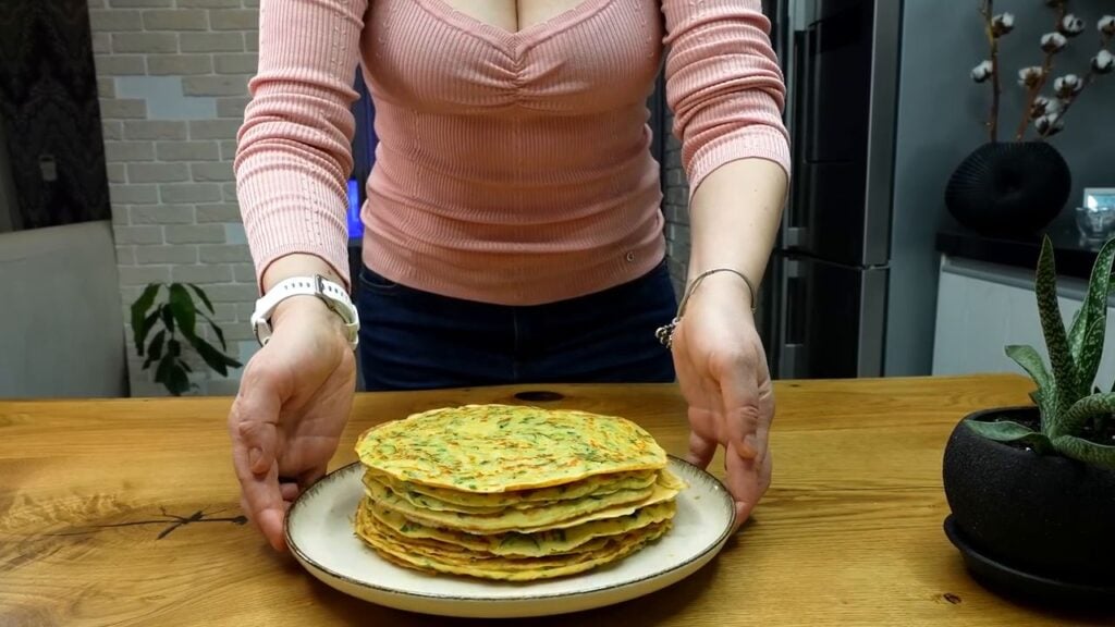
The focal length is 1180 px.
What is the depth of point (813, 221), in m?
2.277
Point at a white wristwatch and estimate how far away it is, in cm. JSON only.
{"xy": [306, 289], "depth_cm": 78.3}
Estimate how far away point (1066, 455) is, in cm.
59.6
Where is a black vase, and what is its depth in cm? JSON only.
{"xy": [1009, 187], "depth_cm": 176.4}
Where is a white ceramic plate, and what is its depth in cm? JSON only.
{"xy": [498, 598], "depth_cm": 58.3}
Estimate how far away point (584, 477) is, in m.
0.637
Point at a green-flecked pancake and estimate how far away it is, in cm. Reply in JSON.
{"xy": [537, 514], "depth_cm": 62.8}
